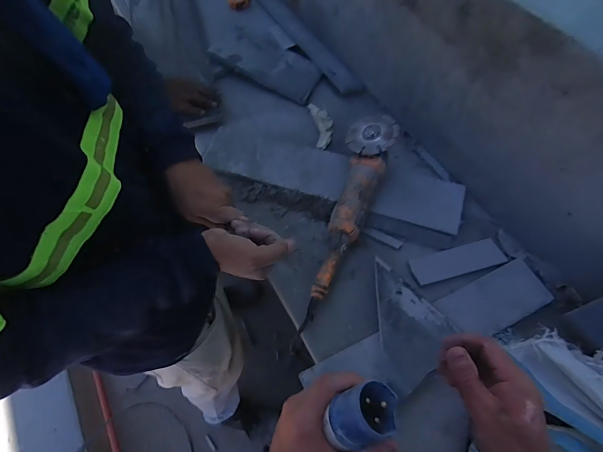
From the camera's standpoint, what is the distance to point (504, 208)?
0.702 meters

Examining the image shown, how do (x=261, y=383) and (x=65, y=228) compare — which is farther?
(x=261, y=383)

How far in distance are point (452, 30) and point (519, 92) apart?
0.163 m

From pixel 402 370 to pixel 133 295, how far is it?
1.471 ft

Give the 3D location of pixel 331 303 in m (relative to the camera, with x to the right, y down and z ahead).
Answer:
(0.057, 0.147, 0.671)

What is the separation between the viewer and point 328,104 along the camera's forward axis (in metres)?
0.905

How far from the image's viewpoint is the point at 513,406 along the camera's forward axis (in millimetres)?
293

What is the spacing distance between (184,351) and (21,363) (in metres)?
0.304

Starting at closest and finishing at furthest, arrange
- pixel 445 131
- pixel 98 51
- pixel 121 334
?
pixel 121 334 → pixel 98 51 → pixel 445 131

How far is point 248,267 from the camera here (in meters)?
0.418

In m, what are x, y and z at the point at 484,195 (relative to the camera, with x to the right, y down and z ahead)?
(0.379, -0.064, 0.731)

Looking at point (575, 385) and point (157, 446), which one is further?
point (157, 446)

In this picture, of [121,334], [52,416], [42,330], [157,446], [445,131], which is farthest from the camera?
[157,446]

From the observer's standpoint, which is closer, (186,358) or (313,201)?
(186,358)

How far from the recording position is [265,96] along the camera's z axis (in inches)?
36.65

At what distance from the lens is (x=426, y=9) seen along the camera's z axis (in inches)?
25.33

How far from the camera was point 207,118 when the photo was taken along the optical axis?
873mm

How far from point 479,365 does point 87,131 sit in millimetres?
484

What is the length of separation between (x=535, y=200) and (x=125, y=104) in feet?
2.270

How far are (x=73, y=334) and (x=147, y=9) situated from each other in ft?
3.503

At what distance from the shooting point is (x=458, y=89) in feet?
2.193

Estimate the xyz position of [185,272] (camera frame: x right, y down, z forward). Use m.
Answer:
(-0.142, 0.057, 0.431)

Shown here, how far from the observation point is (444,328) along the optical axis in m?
0.608
